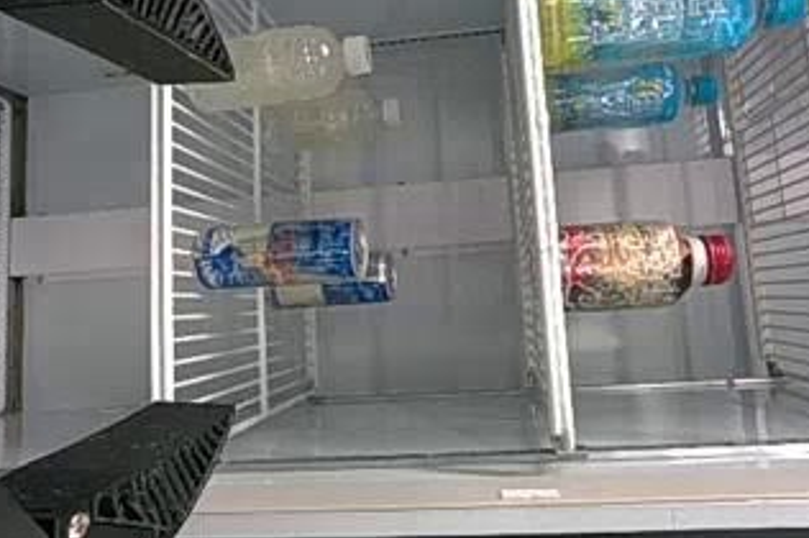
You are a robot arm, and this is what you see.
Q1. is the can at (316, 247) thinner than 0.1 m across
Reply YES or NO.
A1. YES

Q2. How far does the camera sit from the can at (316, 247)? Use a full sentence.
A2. From where the picture was taken, the can at (316, 247) is about 446 mm away.

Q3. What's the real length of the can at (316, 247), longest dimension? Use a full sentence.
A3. The estimate for the length of the can at (316, 247) is 78 mm.

